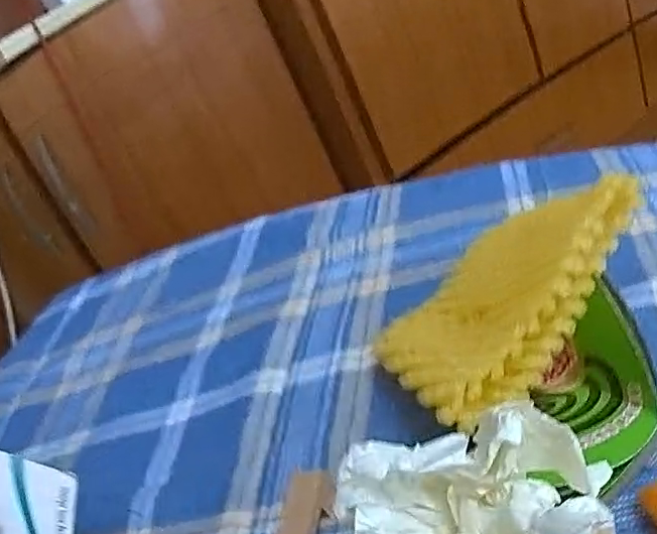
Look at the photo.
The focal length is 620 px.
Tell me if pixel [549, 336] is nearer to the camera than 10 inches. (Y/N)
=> Y
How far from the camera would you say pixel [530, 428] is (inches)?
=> Pixel [530, 428] sits about 4.8 inches away.
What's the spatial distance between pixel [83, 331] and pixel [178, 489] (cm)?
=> ~19.8 centimeters
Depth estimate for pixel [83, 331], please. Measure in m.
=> About 0.379 meters.
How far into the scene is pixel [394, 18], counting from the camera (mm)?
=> 819 millimeters, roughly.
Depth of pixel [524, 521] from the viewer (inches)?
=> Around 4.2 inches.
